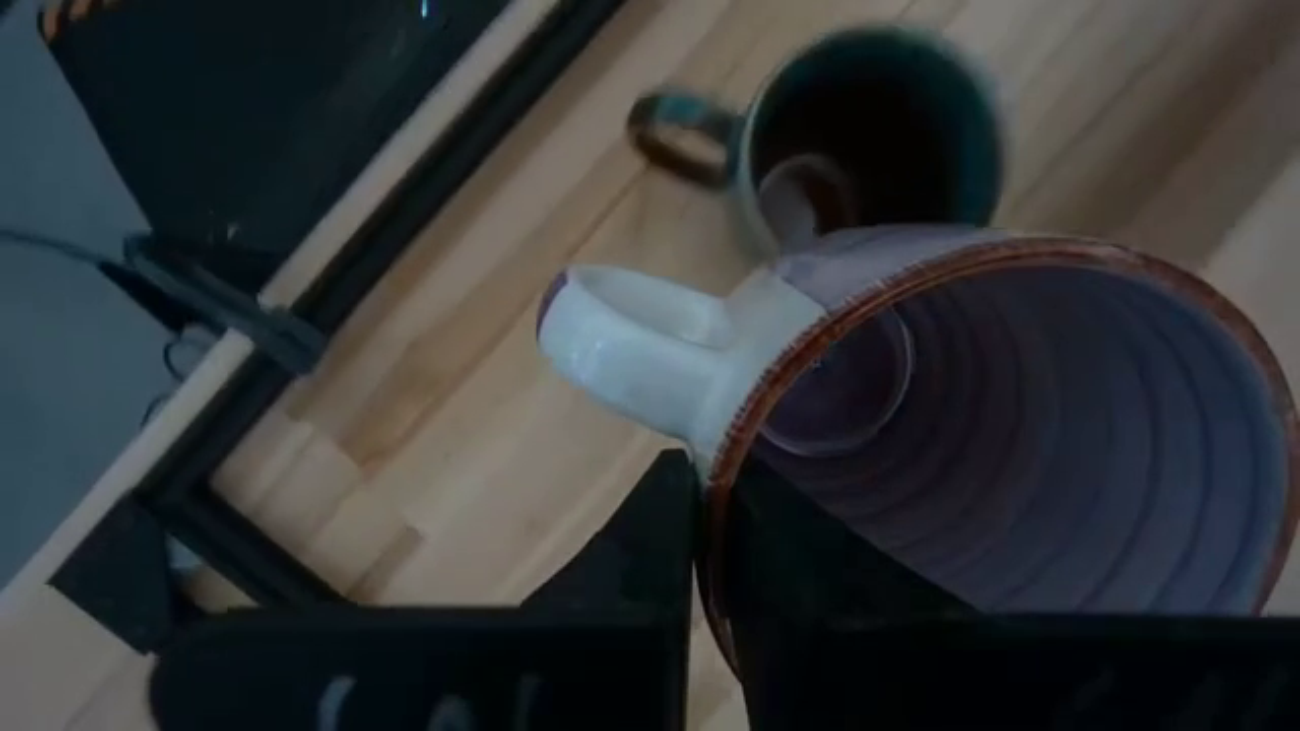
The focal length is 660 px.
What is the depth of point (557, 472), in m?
0.35
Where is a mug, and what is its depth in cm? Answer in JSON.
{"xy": [868, 110], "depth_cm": 27.7}
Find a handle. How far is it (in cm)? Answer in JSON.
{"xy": [634, 334], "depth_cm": 11.6}
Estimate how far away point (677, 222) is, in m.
0.34
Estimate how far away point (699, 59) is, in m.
0.34
